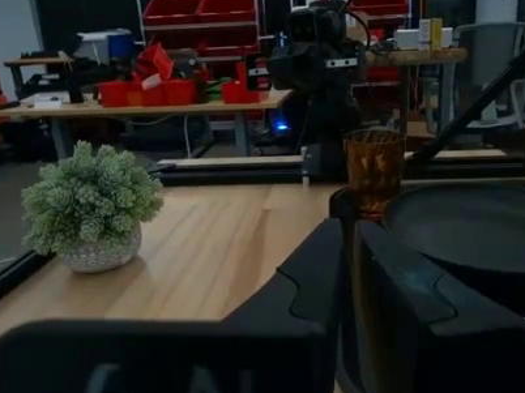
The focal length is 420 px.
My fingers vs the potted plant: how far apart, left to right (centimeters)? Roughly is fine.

25cm to the left

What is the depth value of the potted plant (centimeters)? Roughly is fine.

44cm

